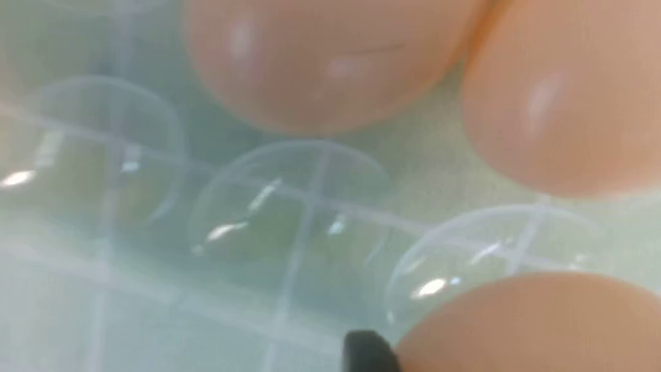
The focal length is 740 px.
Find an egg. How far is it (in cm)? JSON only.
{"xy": [316, 36], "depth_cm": 11.5}
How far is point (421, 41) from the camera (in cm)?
11.5
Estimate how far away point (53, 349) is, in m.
0.22
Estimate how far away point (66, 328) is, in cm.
21.2
